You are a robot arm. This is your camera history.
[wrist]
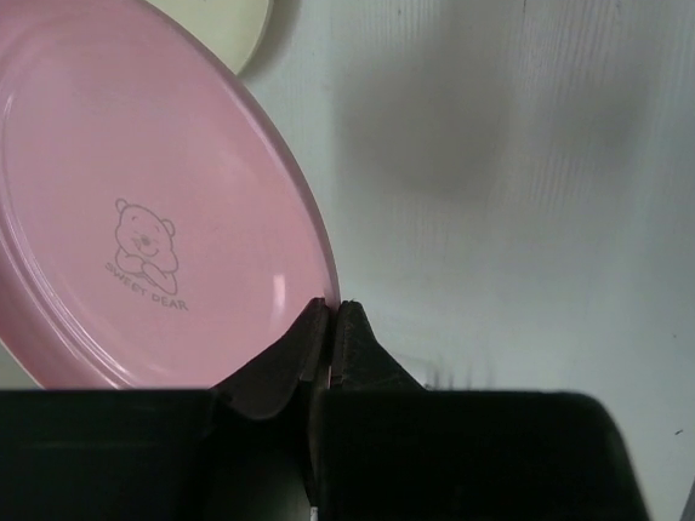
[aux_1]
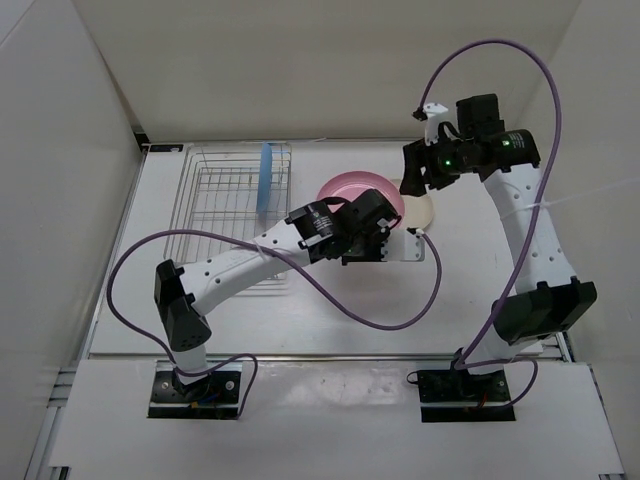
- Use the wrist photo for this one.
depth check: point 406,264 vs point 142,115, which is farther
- Point 406,264.
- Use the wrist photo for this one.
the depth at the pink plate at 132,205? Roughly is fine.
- About 0.18 metres.
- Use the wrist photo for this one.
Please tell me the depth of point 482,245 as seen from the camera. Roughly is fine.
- About 0.35 metres.
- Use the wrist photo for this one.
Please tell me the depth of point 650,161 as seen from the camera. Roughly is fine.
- About 0.28 metres.
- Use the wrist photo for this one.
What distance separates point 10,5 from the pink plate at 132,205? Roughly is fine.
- About 0.07 metres.
